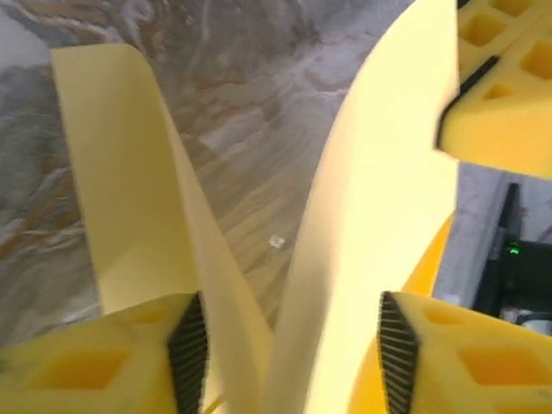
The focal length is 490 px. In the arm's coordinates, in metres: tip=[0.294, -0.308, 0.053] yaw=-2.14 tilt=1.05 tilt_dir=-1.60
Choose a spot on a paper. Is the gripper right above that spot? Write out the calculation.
Paper: at (383, 197)
Where the gripper would land: (176, 291)
Gap right in the image ≈ 0.026 m
Gap up in the image ≈ 0.022 m
Image right, in the arm's axes = (cos(yaw), sin(yaw)) = (cos(-2.14), sin(-2.14)) = (-0.539, -0.842)
Image up, in the arm's axes = (-sin(yaw), cos(yaw)) = (0.842, -0.539)
Move = gap right × image right + gap up × image up = 0.026 × (-0.539, -0.842) + 0.022 × (0.842, -0.539) = (0.005, -0.034) m
Goal = tip + move = (0.294, -0.308) + (0.005, -0.034) = (0.299, -0.342) m
Length of the move = √(0.005² + (-0.034)²) = 0.034 m
Lined up (within 0.02 m)? 0.034 ≥ 0.02, so no
